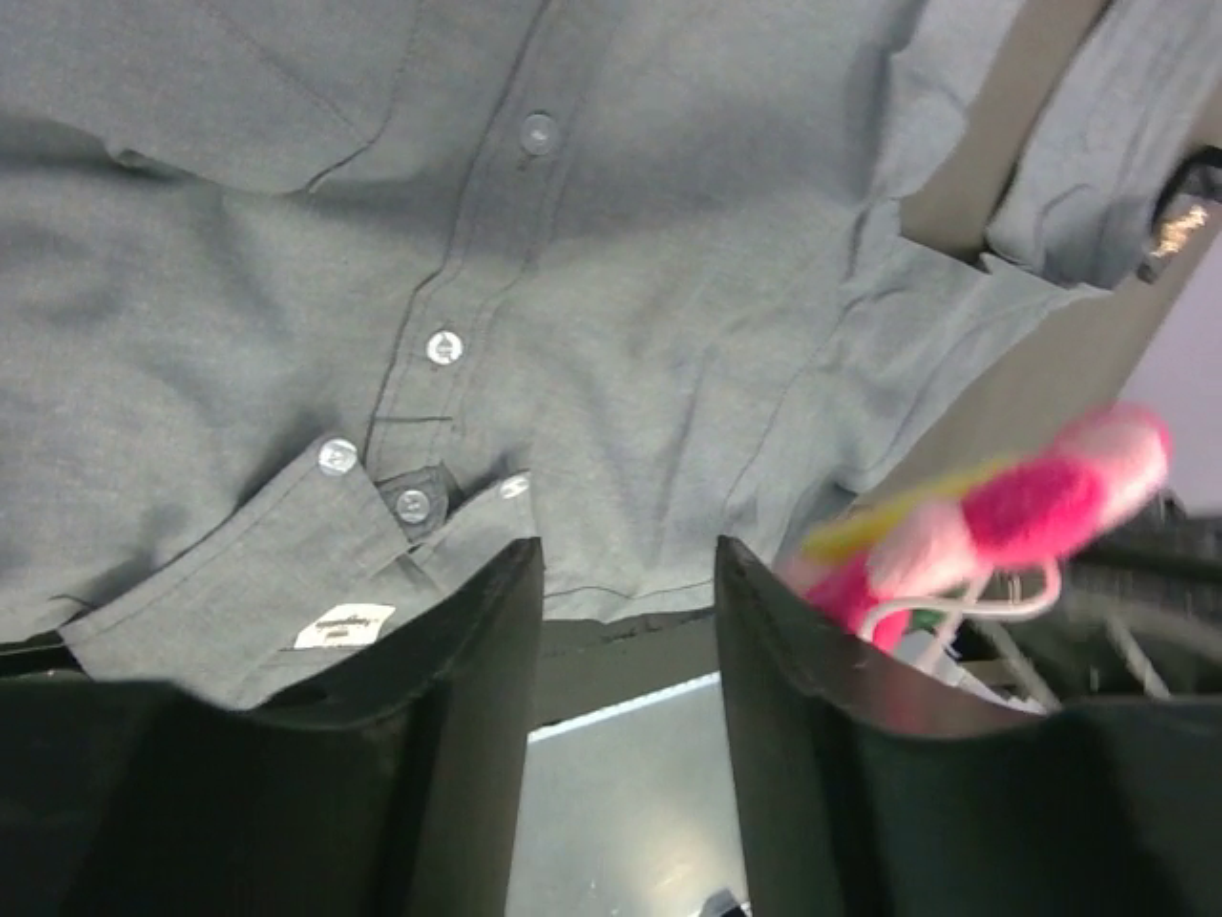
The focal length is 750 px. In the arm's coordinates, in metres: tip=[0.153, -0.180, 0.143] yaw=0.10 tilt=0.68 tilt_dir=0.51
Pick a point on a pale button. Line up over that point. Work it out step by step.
Pale button: pixel (443, 348)
Spot straight below the gripper: (384, 328)
Gap right in the picture: about 0.018 m
Gap up in the picture: about -0.012 m
Picture right, in the arm's axes = (cos(yaw), sin(yaw)) = (cos(0.10), sin(0.10)) = (0.995, 0.100)
Picture up, in the arm's axes = (-sin(yaw), cos(yaw)) = (-0.100, 0.995)
Move = gap right * picture right + gap up * picture up = 0.018 * (0.995, 0.100) + (-0.012) * (-0.100, 0.995) = (0.019, -0.010) m
New position = tip + move = (0.153, -0.180) + (0.019, -0.010) = (0.172, -0.190) m
Length of the move = sqrt(0.019^2 + (-0.010)^2) = 0.021 m
Lined up before the move (within 0.02 m)? 0.021 >= 0.02, so no
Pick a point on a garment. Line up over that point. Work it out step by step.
Garment: pixel (566, 256)
Spot straight below the gripper: (384, 328)
Gap right in the picture: about 0.058 m
Gap up in the picture: about 0.015 m
Picture right, in the arm's axes = (cos(yaw), sin(yaw)) = (cos(0.10), sin(0.10)) = (0.995, 0.100)
Picture up, in the arm's axes = (-sin(yaw), cos(yaw)) = (-0.100, 0.995)
Move = gap right * picture right + gap up * picture up = 0.058 * (0.995, 0.100) + 0.015 * (-0.100, 0.995) = (0.056, 0.021) m
New position = tip + move = (0.153, -0.180) + (0.056, 0.021) = (0.209, -0.159) m
Length of the move = sqrt(0.056^2 + 0.021^2) = 0.060 m
Lined up before the move (within 0.02 m)? 0.060 >= 0.02, so no
